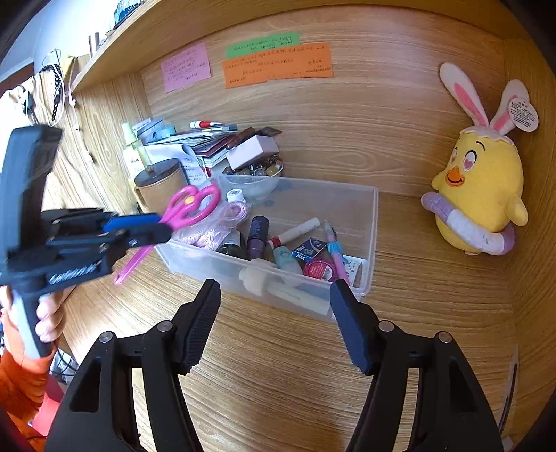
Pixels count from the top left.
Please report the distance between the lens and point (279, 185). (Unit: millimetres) 306
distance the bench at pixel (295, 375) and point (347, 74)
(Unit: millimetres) 406
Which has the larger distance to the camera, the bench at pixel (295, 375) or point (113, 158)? point (113, 158)
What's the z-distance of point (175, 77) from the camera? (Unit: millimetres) 362
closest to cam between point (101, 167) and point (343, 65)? point (343, 65)
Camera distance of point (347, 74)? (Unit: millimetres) 260
